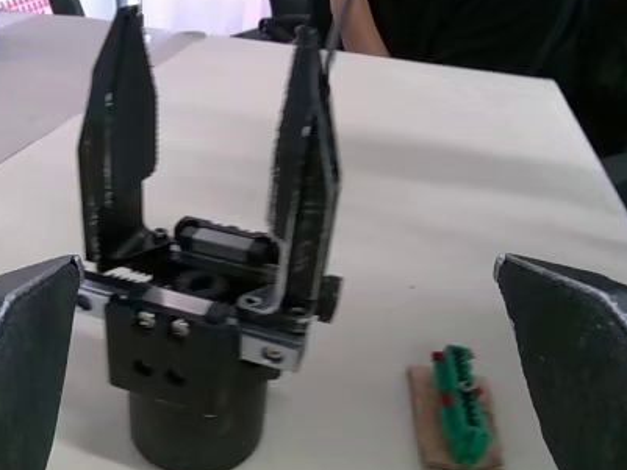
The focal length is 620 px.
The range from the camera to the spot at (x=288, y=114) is 0.147 m.
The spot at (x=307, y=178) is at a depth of 0.153 m.
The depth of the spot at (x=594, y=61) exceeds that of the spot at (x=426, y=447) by 0.714 m.
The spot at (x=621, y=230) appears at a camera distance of 0.387 m.
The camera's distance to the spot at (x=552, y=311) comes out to 0.088 m.
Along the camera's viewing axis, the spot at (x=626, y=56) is 0.917 m out.
